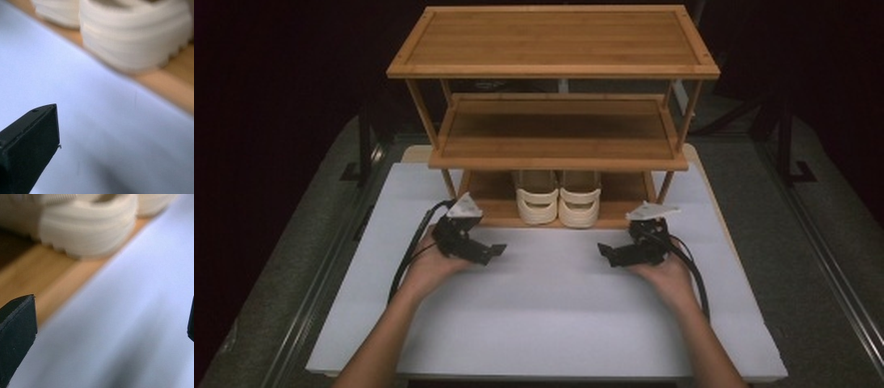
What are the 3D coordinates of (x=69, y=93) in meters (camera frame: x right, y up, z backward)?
(-0.024, 0.003, -0.162)

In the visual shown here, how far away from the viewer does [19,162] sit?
0.211 ft

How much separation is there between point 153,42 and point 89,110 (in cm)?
7.9

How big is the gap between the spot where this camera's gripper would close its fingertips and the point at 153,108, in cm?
3.6

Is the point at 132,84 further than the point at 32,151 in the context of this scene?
Yes

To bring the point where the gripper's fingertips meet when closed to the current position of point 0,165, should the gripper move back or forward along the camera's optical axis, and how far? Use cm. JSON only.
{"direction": "back", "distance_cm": 5.0}

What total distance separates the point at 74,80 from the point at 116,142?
0.072 metres

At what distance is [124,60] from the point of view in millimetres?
158

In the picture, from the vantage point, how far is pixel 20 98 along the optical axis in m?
0.169

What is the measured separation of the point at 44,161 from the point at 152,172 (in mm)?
72

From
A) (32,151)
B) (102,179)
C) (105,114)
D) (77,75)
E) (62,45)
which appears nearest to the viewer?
(32,151)

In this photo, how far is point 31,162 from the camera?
0.071m

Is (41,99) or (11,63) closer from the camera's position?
(41,99)

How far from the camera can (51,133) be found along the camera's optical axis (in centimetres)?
8.4

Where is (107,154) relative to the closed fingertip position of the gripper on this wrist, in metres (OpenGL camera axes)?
(-0.019, -0.035, -0.016)

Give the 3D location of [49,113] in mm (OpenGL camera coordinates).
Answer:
(-21, -7, -83)

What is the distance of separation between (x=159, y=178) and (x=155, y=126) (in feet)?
0.121

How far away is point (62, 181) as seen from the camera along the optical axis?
121 mm

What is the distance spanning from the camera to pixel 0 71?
19.4cm

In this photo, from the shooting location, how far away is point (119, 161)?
0.398ft

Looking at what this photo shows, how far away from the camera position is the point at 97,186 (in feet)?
0.378

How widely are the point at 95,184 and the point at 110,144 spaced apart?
0.093 ft

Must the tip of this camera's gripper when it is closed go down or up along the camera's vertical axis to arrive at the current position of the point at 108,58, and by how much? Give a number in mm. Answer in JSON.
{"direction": "up", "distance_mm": 43}

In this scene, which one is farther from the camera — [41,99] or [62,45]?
[62,45]

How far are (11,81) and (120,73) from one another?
10.4cm

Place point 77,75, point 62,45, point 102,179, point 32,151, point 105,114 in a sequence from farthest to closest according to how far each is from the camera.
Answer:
point 62,45 → point 77,75 → point 105,114 → point 102,179 → point 32,151

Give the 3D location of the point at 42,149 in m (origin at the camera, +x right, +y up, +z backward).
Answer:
(-0.022, -0.022, -0.078)
